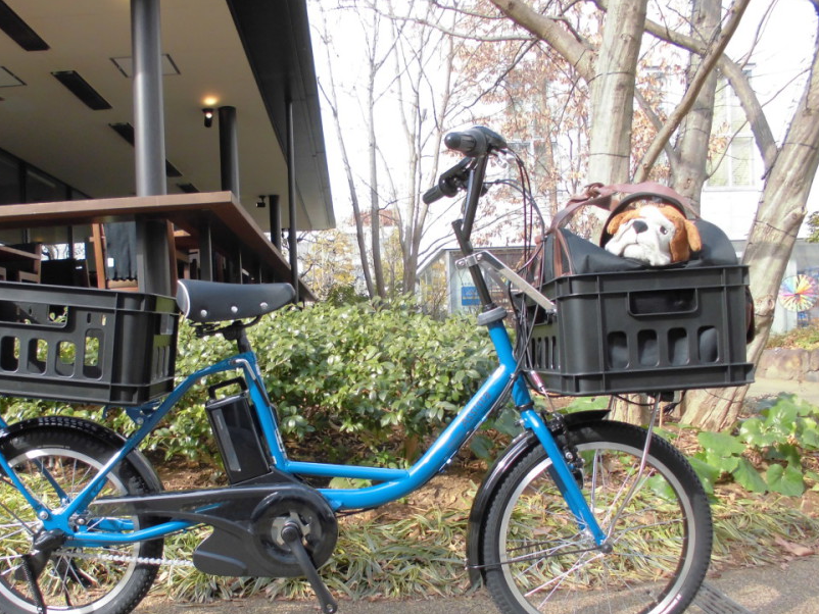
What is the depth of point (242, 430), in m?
1.627
